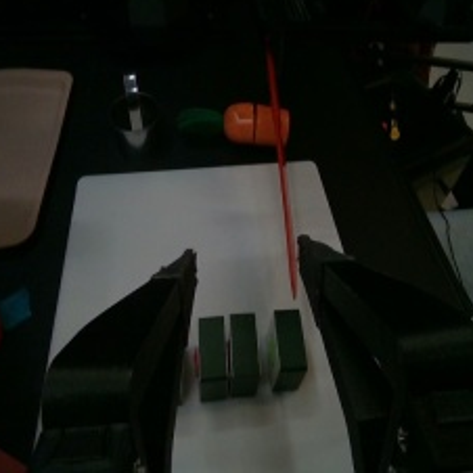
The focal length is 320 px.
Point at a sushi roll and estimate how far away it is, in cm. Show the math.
Location: (245, 352)
Endpoints: (231, 355), (256, 355)
Span in the image = 256 - 231 = 25 px
True span ≈ 1.7 cm
Distance from the camera = focal length * true span / span in the image = 320 * 1.7 / 25 = 21.8 cm
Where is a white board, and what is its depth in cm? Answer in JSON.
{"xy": [162, 220], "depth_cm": 30.4}
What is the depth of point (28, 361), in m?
0.24
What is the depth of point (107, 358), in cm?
7.4
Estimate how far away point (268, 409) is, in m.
0.23
